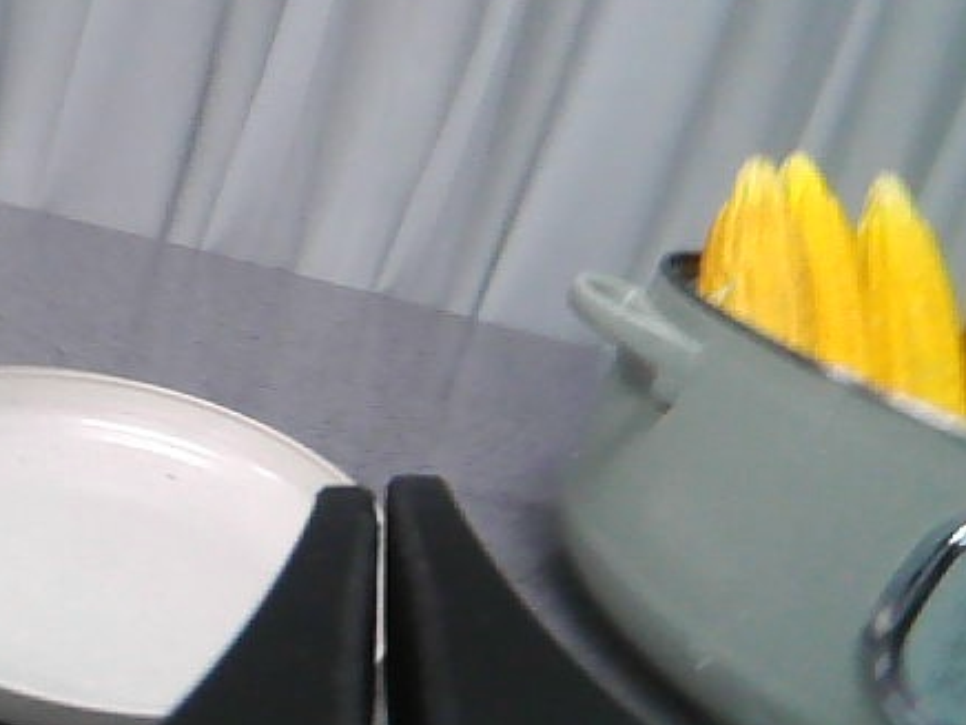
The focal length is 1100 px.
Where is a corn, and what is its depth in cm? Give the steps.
Pixel: (911, 304)
Opposite edges: (865, 303), (951, 292)
Span in pixels = sqrt((951 - 865)**2 + (303 - 292)**2) = 87 px
Real span ~ 3.8 cm
Depth = focal length * real span / span in pixels = 1100 * 3.8 / 87 = 48.0 cm
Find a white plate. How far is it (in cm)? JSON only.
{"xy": [49, 546], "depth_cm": 36.1}
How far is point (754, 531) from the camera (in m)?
0.369
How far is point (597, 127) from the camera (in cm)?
80.4
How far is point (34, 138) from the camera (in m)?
0.748
